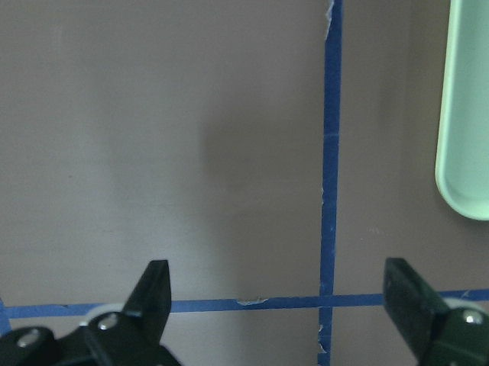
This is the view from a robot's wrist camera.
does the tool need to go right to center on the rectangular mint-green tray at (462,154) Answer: Yes
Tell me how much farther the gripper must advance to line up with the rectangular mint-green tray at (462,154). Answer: The rectangular mint-green tray at (462,154): 2.8 in.
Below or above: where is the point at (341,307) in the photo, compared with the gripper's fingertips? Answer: The point at (341,307) appears below the gripper's fingertips in the photo.
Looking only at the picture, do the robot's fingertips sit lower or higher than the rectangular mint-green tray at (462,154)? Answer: In the picture, the robot's fingertips appear lower than the rectangular mint-green tray at (462,154).
